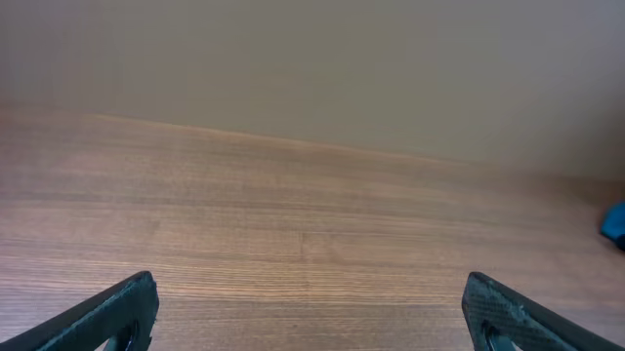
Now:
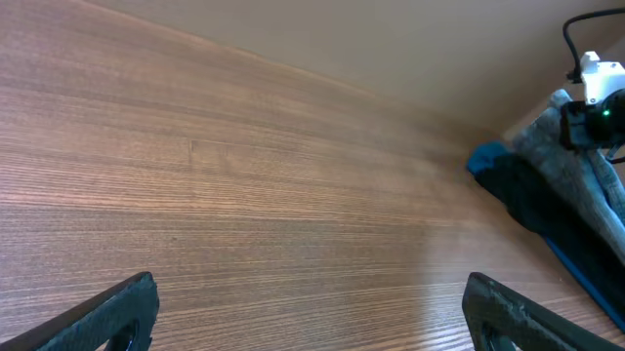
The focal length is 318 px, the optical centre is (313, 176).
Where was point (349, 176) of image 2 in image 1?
[453, 256]
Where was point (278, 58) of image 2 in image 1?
[368, 147]
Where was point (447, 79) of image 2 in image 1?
[550, 138]
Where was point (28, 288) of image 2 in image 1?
out of view
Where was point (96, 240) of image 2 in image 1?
[235, 327]
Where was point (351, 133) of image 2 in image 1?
[448, 209]
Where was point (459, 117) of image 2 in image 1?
[576, 175]
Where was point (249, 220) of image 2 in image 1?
[358, 307]
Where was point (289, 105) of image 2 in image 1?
[383, 189]
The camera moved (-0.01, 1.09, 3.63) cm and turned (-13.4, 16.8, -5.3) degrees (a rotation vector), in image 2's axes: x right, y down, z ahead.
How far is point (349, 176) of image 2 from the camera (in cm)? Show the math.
Match in image 1: (453, 256)
Lens distortion: small
Without the rotation = (453, 256) rotated by (13.4, -16.8, 5.3) degrees = (345, 184)
Disparity in y = 184 − 176 = 8 px, too small to triangulate
Depth by eye ≈ 42.0 cm
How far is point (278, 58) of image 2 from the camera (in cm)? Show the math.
Match in image 1: (368, 147)
Lens distortion: small
Without the rotation = (368, 147) rotated by (13.4, -16.8, 5.3) degrees = (280, 70)
Disparity in y = 70 − 58 = 12 px
Pixels from centre = 70 − 176 = -106 px
Depth = (focal length × move down − pixels from centre × move ahead) ÷ disparity = (318 × 1.09 − (-106) × 3.63) ÷ 12 = (346.62 − (-384.78)) ÷ 12 = 731.4 ÷ 12 = 60.9 cm
